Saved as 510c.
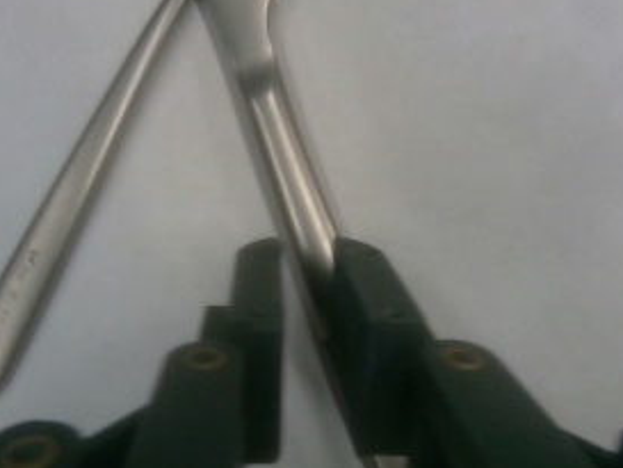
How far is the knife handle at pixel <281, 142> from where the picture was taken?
129 mm
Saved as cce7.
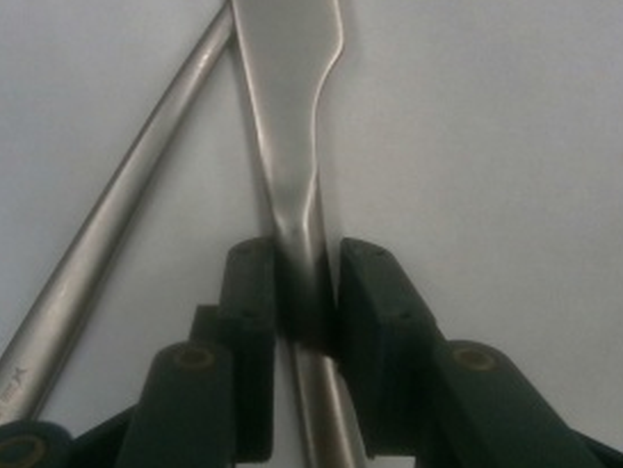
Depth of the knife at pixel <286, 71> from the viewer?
102 mm
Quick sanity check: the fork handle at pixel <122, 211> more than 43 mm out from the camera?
yes
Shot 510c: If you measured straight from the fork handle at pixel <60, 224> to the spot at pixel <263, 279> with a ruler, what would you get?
64 mm
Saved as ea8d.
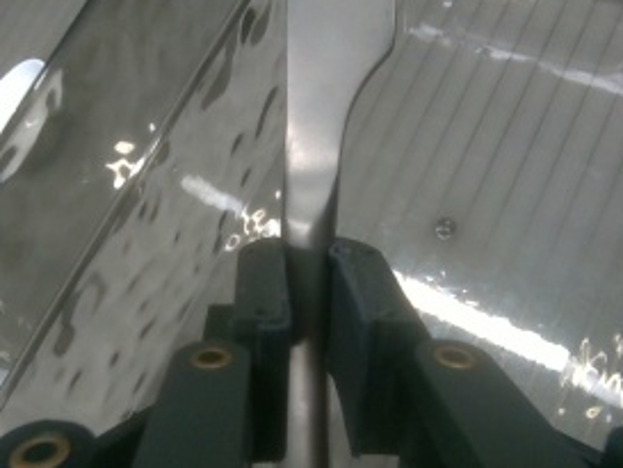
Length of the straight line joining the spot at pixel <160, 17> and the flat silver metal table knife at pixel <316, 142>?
125 mm
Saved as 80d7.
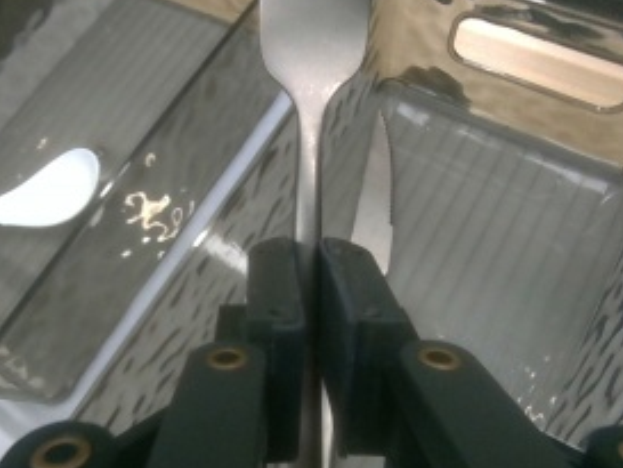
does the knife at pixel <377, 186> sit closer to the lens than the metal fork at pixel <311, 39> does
no
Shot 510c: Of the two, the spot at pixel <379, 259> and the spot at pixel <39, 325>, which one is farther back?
the spot at pixel <39, 325>
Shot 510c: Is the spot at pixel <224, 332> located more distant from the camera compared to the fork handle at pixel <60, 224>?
no
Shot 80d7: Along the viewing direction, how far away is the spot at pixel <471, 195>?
268 mm
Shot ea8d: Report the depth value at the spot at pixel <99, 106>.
168 mm
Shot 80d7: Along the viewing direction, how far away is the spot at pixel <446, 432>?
56 mm
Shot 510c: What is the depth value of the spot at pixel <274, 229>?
122 mm
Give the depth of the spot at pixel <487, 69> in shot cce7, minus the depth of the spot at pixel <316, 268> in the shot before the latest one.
28 mm
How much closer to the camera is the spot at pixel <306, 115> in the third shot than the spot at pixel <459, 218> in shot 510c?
43 mm
